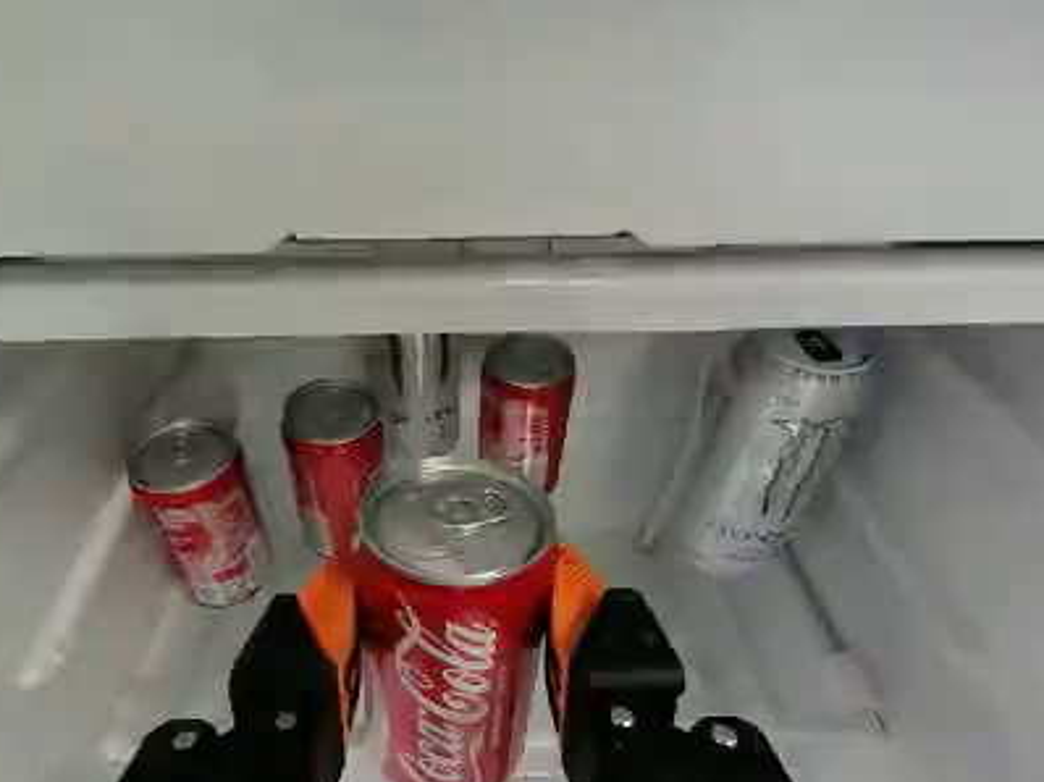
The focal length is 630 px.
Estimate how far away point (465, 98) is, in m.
0.116
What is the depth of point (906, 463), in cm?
28.5
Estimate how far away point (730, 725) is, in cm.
12.6
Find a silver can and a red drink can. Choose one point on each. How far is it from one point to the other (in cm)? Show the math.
Silver can: pixel (798, 387), depth ≈ 29.9 cm
Red drink can: pixel (455, 562), depth ≈ 16.4 cm
Gap in the image plane ≈ 17.7 cm
Depth gap = 29.9 - 16.4 = 13.5 cm
Total distance = √(gap in the image plane² + depth gap²) = √(17.7² + 13.5²) = 22.3 cm
